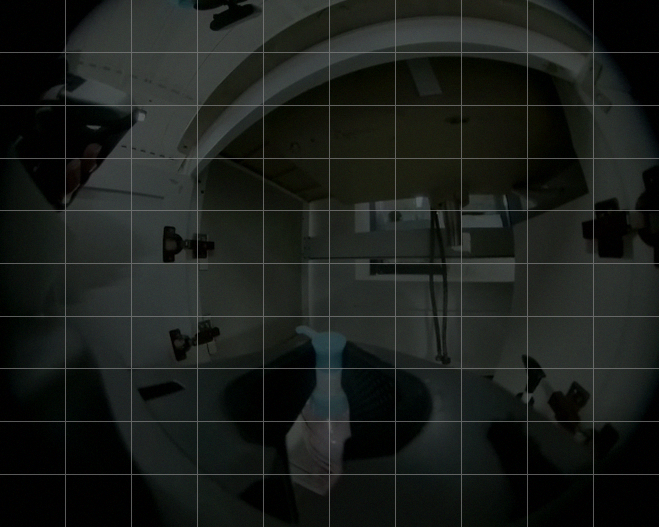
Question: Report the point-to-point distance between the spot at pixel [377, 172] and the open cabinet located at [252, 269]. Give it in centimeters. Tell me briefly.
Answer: Roughly 36.0cm.

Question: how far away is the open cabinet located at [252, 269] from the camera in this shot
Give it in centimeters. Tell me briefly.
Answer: Approximately 37.9cm.

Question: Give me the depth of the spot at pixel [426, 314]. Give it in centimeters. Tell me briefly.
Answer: The depth is 44.0cm.

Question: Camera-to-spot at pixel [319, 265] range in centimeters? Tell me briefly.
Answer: It's about 59.8cm away.

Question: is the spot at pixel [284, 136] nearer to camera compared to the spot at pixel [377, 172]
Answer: Yes

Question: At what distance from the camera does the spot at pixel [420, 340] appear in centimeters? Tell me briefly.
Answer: Roughly 44.9cm from the viewpoint.

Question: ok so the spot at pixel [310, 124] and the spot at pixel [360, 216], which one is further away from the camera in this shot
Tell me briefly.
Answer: That would be the spot at pixel [360, 216].

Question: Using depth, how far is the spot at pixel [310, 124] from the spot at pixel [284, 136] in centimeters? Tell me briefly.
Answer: Close to 4.0cm.

